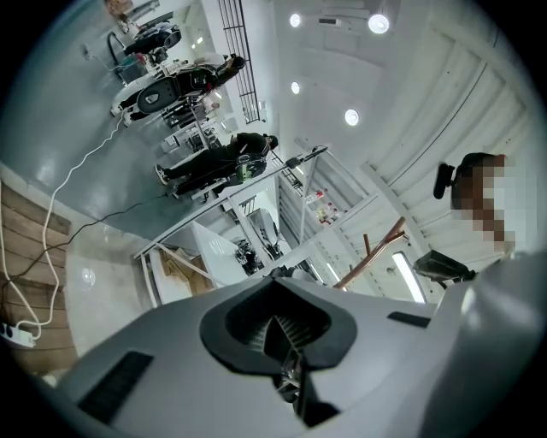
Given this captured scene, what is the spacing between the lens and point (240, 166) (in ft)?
4.754

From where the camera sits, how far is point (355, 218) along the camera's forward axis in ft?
8.106

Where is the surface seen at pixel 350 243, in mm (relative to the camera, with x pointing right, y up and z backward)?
(1982, -656, -2999)

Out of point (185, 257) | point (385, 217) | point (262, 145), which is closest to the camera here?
point (185, 257)

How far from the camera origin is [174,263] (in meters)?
0.909

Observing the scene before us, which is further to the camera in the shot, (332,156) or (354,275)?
(332,156)

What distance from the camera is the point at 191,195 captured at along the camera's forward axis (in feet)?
7.025

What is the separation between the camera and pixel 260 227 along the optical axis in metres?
1.351

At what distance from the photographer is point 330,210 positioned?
919 millimetres

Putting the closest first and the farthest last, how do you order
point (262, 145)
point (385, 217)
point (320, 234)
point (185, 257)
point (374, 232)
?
point (320, 234), point (185, 257), point (262, 145), point (385, 217), point (374, 232)

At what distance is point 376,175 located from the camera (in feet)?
4.929

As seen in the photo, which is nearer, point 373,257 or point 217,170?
point 373,257

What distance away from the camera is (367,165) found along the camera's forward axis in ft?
5.168

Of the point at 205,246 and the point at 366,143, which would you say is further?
the point at 366,143

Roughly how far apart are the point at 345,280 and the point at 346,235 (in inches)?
119.62

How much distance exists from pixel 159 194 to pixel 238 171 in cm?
103.1

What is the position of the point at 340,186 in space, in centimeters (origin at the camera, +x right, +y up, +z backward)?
(57.3, 27.4, -101.7)

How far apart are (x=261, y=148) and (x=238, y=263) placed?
1.435 meters

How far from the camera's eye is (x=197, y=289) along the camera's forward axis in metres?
1.050

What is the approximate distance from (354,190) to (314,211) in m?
0.380

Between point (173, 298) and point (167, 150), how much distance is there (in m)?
2.246

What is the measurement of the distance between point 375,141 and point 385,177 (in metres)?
0.520

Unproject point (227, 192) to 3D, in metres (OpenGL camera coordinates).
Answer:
(-0.340, 0.185, -0.913)
